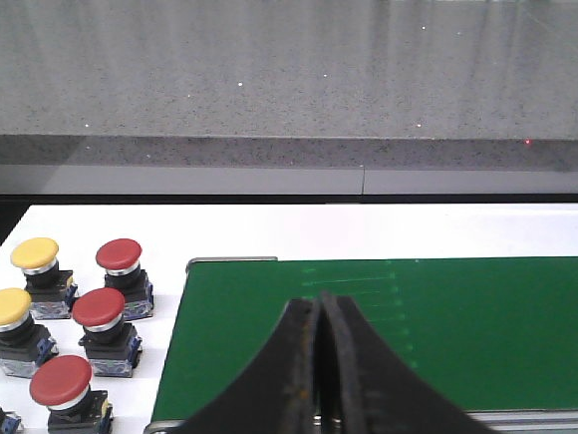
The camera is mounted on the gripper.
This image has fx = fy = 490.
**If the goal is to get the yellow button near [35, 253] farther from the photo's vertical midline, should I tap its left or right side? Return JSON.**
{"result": "right"}

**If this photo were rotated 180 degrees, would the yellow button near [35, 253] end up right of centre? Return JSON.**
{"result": "yes"}

